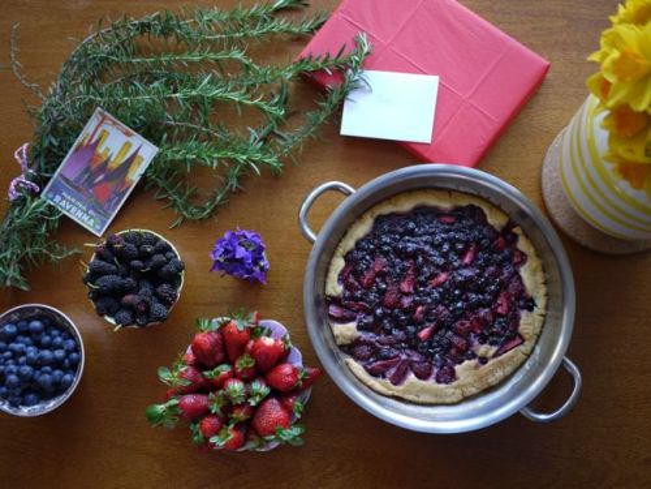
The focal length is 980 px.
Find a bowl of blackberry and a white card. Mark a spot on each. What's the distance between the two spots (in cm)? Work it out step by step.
Bowl of blackberry: at (134, 278), depth ≈ 123.9 cm
White card: at (392, 107), depth ≈ 128.6 cm
Offset in the image plane ≈ 39.6 cm
Depth offset = 128.6 - 123.9 = 4.7 cm
Straight-line distance = √(offset in the image plane² + depth offset²) = √(39.6² + 4.7²) = 39.9 cm
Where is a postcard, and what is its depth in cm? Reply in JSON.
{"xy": [99, 172], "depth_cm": 130.4}
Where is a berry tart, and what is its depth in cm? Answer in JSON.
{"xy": [435, 296], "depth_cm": 126.1}
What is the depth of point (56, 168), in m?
1.307
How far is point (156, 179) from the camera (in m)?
1.282
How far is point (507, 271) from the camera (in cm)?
126.5
